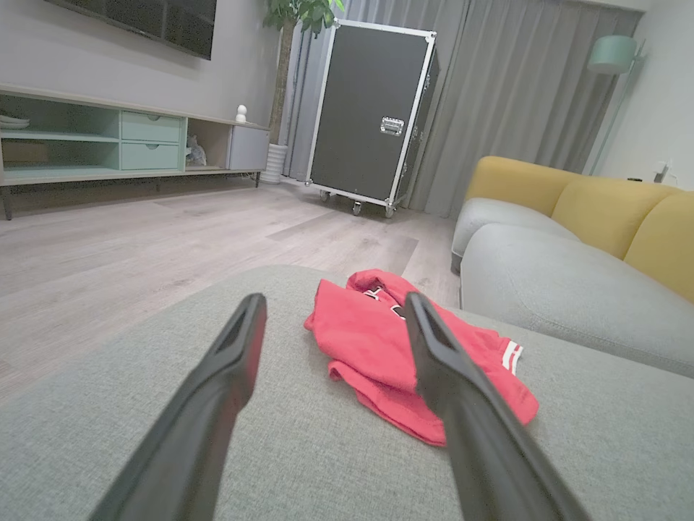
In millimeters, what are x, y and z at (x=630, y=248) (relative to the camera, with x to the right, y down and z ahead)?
(1186, -50, 1495)

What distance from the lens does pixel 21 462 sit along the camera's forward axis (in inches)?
7.20

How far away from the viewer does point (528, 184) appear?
264.9 cm

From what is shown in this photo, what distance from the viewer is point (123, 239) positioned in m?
1.399

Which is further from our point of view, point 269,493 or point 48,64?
point 48,64

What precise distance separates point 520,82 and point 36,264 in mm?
3742

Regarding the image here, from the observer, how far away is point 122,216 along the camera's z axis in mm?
1633

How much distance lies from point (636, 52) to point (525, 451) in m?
3.964

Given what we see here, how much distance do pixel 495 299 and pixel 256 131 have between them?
94.95 inches

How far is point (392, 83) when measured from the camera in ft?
8.178

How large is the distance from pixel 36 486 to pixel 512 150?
384.1 centimetres

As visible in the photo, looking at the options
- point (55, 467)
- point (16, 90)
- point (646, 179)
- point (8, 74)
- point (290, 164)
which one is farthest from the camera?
point (290, 164)

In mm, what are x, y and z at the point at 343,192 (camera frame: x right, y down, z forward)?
(-32, -532, 2784)

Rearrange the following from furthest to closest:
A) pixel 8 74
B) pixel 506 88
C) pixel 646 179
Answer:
pixel 506 88 → pixel 646 179 → pixel 8 74

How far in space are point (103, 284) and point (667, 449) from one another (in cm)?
128.3

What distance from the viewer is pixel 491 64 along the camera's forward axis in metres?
3.294

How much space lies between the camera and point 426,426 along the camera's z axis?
0.246 metres

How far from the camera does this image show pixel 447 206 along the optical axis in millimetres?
3663

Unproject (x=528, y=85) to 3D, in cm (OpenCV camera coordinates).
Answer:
(163.4, -157.2, 325.5)

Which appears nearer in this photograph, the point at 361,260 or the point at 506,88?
the point at 361,260

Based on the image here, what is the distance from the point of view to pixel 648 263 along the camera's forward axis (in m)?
1.323

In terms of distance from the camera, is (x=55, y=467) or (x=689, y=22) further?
(x=689, y=22)

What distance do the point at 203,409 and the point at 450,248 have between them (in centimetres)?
249.6
